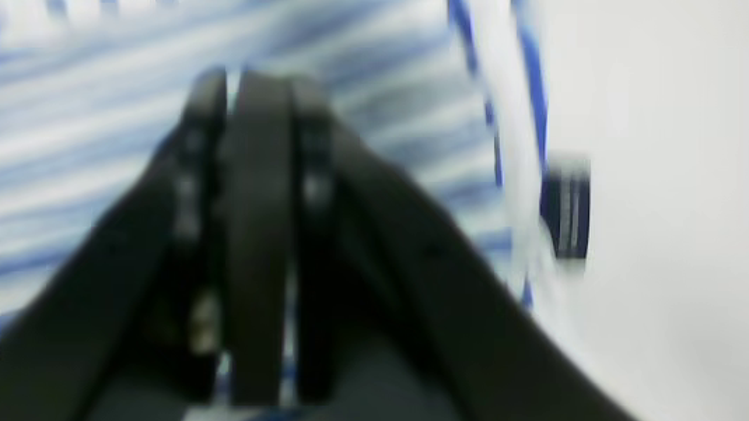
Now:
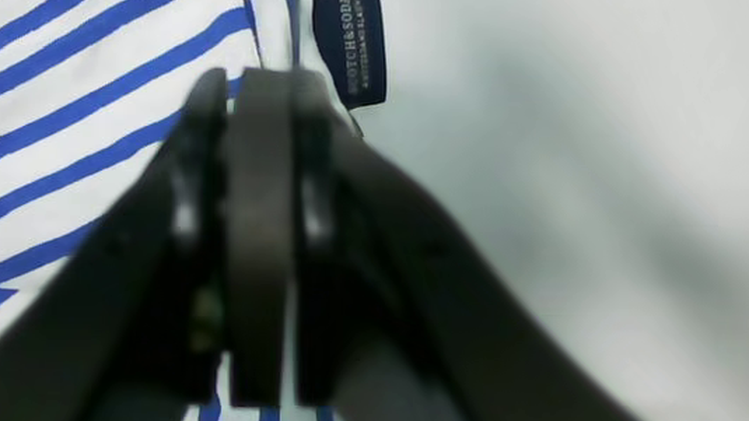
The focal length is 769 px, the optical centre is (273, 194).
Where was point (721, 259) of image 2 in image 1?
out of view
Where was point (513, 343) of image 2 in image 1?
on the gripper
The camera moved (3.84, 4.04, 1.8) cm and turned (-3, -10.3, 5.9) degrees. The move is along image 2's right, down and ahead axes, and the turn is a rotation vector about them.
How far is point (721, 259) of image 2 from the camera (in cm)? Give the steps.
In image 1: out of view, so can't triangulate
Depth ≈ 18.4 cm
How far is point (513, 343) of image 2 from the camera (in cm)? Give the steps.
In image 1: it moves with the camera, so can't triangulate
Depth ≈ 7.2 cm
